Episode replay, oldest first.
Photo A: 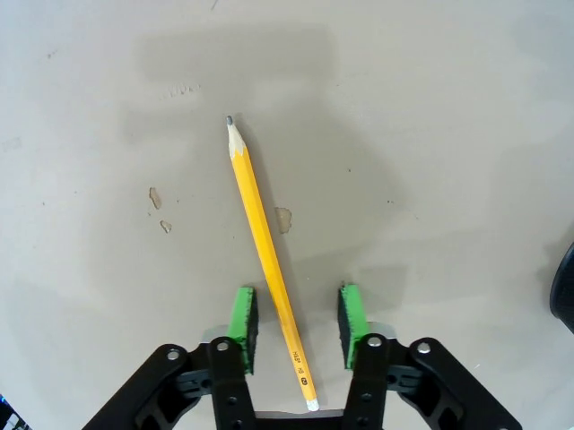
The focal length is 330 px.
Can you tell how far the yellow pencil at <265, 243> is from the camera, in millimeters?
139 millimetres.
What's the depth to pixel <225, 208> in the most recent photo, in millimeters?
139 millimetres.
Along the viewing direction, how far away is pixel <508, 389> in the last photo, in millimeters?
191 millimetres.
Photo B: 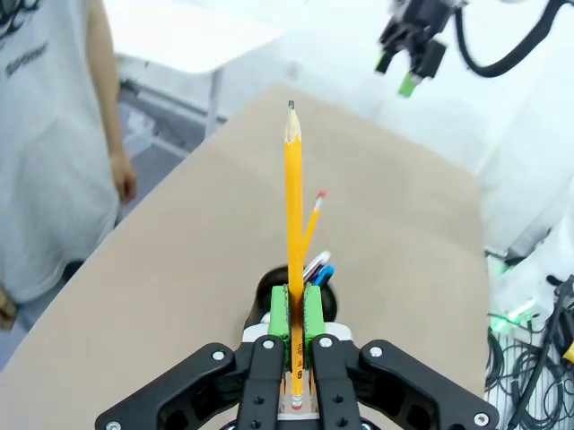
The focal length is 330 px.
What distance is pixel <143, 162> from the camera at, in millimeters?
1721 millimetres.
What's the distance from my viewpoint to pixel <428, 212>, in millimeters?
603 millimetres.
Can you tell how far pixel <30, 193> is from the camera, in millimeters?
351 millimetres.
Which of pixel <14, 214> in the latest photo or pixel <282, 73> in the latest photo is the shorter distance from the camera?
Pixel <14, 214> in the latest photo.
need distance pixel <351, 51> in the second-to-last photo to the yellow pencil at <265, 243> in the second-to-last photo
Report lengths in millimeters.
87 millimetres.
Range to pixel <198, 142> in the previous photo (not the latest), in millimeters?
128 millimetres.
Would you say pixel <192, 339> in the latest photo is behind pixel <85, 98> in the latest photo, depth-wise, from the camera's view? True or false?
False.
